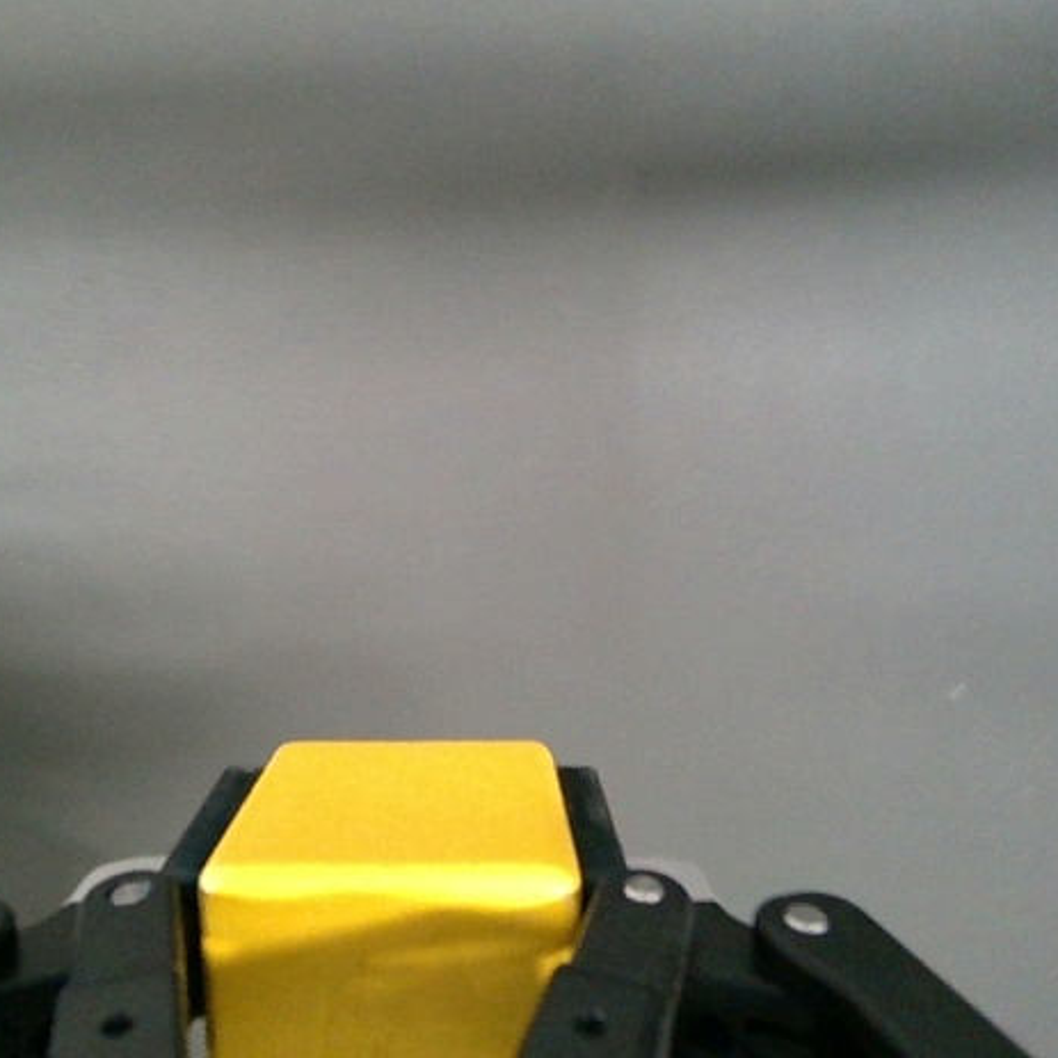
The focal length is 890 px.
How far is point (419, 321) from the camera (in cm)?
53.3
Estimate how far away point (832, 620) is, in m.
0.555
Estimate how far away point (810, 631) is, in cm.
55.6
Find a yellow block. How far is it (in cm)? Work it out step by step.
Location: (389, 887)
Opposite edges: (202, 900), (579, 900)
Size in the image = 579 - 202 = 377 px
Real size ~ 4.6 cm
Depth = focal length * real size / size in the image = 890 * 4.6 / 377 = 10.9 cm
